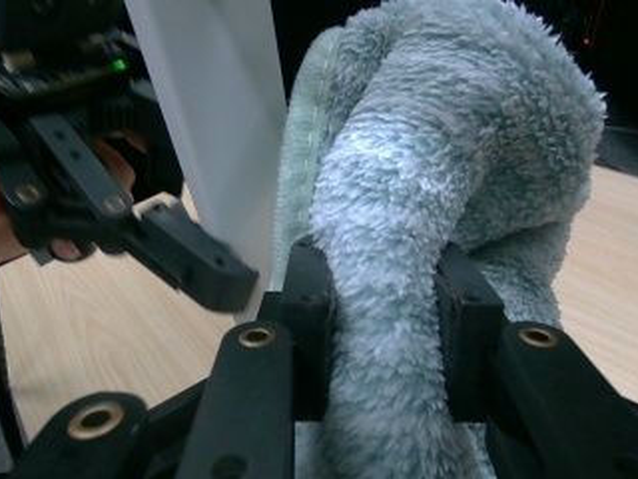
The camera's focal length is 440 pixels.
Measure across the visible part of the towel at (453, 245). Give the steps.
Actual span ≈ 7.9 cm
Endpoints: (276, 218), (560, 262)
Span in pixels = √((560 - 276)² + (262 - 218)²) = 287 px
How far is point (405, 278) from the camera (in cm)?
8.1
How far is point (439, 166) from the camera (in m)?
0.089
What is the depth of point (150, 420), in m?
0.062
